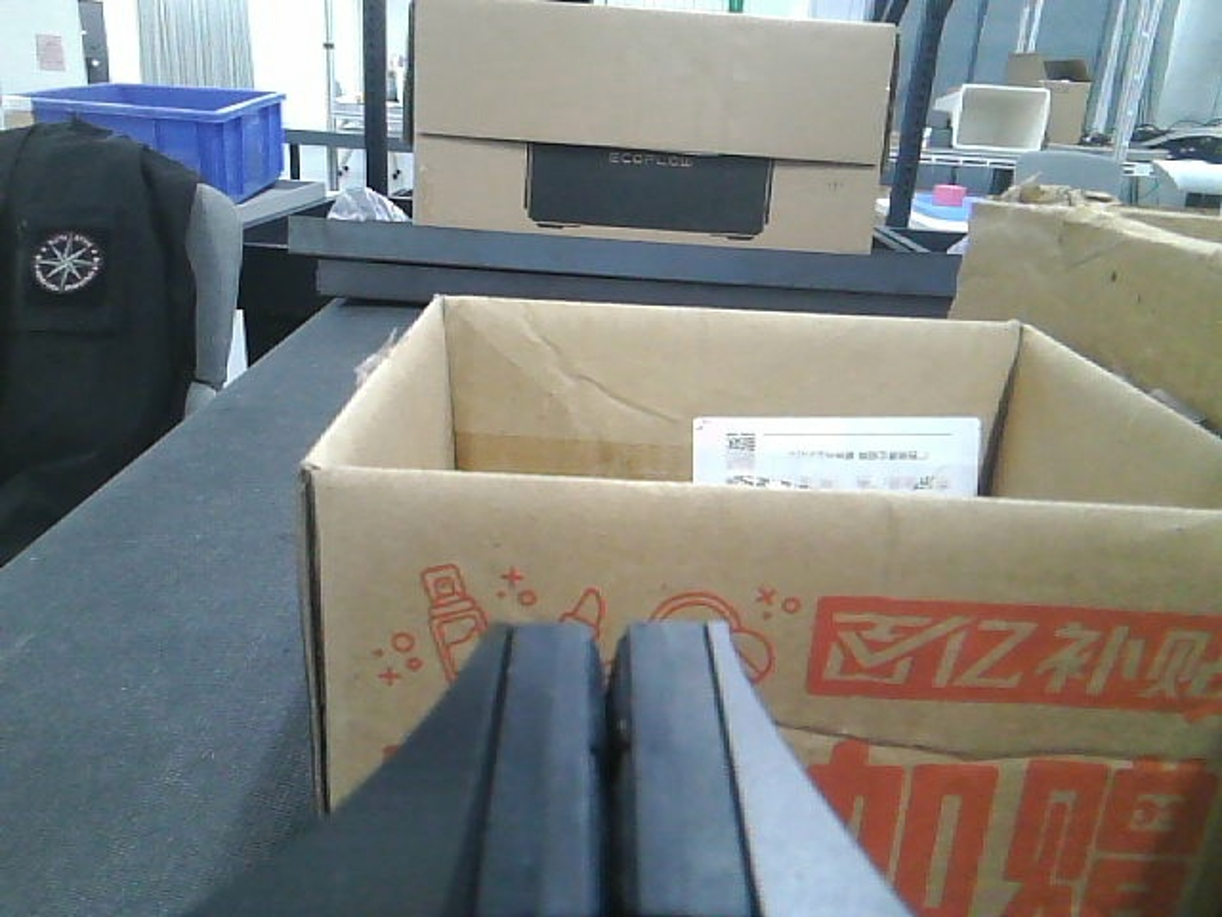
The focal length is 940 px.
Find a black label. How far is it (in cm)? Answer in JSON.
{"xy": [650, 193], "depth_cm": 94.0}
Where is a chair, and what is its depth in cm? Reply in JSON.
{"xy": [86, 308], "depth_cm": 98.9}
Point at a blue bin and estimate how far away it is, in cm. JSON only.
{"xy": [163, 125], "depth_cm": 131.0}
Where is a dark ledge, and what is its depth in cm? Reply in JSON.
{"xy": [631, 268], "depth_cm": 93.5}
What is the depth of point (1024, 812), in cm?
20.3
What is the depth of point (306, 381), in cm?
72.5
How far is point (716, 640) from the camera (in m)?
0.097
